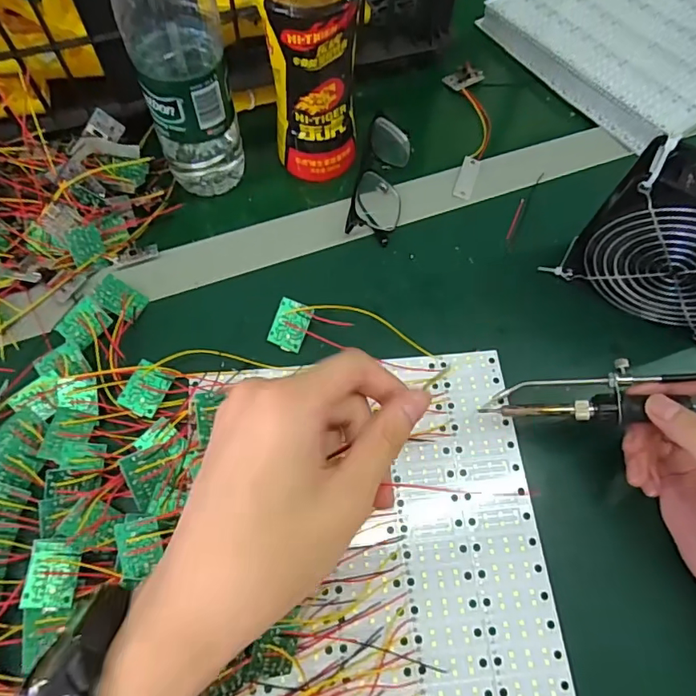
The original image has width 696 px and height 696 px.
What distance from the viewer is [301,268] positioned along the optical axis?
40.8 cm

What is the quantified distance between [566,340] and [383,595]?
22.8 centimetres

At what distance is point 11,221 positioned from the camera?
0.397 metres

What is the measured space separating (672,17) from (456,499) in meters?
0.562

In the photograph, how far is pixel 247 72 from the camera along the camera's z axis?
470mm

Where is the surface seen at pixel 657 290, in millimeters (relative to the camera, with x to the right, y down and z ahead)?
(223, -41, 359)

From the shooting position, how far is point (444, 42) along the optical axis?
1.627 feet

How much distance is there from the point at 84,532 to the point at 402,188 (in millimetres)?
353

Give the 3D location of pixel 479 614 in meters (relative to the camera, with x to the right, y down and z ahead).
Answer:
(0.082, 0.166, 0.309)

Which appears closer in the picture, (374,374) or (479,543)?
(374,374)

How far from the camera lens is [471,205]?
432mm

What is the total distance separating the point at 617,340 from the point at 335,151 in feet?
0.904

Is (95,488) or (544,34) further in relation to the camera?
(544,34)

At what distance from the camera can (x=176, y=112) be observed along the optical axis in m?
0.355

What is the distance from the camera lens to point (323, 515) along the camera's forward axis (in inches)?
7.76

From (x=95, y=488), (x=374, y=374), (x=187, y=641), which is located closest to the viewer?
(x=187, y=641)

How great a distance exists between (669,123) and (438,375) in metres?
0.326

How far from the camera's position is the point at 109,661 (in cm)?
17.8

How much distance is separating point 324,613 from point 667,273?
322 mm

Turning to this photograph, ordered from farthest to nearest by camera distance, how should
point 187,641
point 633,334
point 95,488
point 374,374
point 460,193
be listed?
1. point 460,193
2. point 633,334
3. point 95,488
4. point 374,374
5. point 187,641

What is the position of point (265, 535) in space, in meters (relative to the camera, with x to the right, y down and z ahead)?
(-0.030, 0.067, 0.179)

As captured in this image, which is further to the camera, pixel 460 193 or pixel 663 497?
pixel 460 193

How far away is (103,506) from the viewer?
31.2 cm
